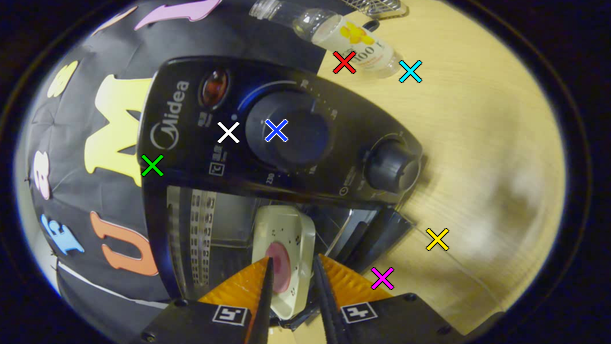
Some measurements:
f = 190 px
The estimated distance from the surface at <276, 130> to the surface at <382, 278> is 7.8 in.
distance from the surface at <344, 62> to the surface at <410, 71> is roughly 7.0 in
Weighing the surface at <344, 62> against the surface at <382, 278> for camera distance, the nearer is the surface at <382, 278>.
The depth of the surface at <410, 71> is 6.9 in.
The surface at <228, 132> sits 2.8 in from the camera.
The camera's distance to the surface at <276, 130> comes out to 2.7 in.
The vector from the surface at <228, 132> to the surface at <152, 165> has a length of 1.5 in.
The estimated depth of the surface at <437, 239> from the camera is 4.9 in.
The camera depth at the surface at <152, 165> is 2.4 in.
